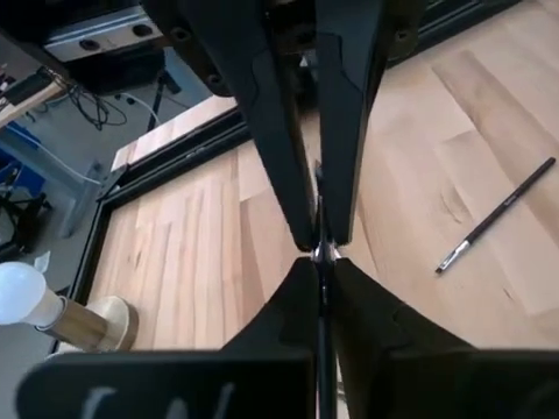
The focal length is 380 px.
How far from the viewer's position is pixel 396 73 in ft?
1.571

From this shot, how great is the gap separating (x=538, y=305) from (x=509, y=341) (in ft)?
0.109

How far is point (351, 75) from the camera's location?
3.63 inches

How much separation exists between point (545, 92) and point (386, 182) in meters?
0.172

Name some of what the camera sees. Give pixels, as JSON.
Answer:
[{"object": "thin brush shaft", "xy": [322, 305]}]

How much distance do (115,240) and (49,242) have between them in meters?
2.364

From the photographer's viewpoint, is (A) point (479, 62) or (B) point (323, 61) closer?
(B) point (323, 61)

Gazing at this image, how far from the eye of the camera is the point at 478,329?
0.266 meters

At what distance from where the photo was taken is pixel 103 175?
8.592 ft

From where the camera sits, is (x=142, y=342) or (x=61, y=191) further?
(x=61, y=191)

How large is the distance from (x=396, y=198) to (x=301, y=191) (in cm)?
29.2

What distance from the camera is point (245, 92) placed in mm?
98

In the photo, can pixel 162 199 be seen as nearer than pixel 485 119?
No

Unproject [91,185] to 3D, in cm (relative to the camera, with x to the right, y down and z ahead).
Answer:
(-133.0, -16.9, 270.0)

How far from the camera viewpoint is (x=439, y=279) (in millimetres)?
301

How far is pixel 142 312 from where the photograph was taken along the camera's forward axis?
454 mm

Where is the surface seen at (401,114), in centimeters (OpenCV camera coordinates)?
(14.1, -11.0, 43.2)

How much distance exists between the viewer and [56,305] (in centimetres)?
38.9
